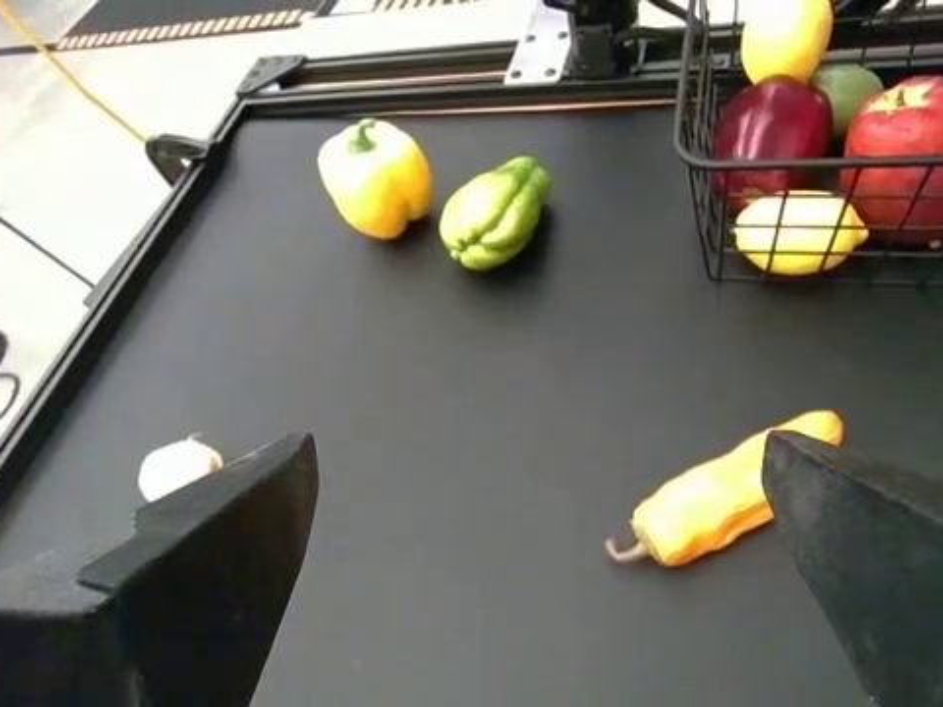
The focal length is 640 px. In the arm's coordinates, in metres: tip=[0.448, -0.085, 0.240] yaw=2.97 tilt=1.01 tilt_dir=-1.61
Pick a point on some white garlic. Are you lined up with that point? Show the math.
White garlic: at (185, 460)
Where the gripper would land if it went straight down: (606, 703)
Offset right in the picture ≈ -0.241 m
Offset up in the picture ≈ 0.137 m
Picture right, in the arm's axes = (cos(yaw), sin(yaw)) = (cos(2.97), sin(2.97)) = (-0.985, 0.171)
Picture up, in the arm's axes = (-sin(yaw), cos(yaw)) = (-0.171, -0.985)
Move = offset right * picture right + offset up * picture up = -0.241 * (-0.985, 0.171) + 0.137 * (-0.171, -0.985) = (0.214, -0.176) m
Goal = tip + move = (0.448, -0.085) + (0.214, -0.176) = (0.662, -0.261) m
Distance to move = sqrt(0.214^2 + (-0.176)^2) = 0.277 m
Lined up (within 0.02 m)? 0.277 >= 0.02, so no
